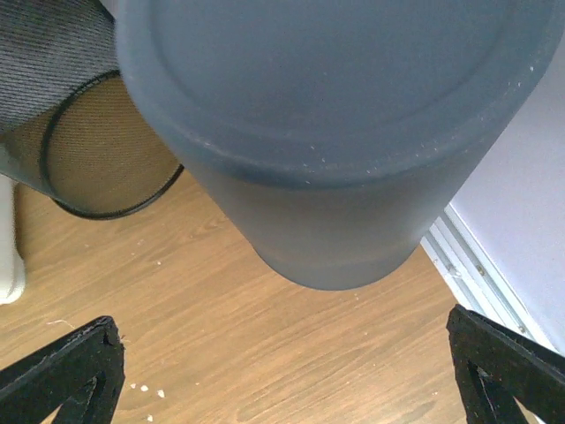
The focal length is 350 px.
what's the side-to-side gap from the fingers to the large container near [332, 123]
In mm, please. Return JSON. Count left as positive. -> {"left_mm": -17}
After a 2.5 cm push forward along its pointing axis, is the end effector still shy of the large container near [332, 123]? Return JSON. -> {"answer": true}
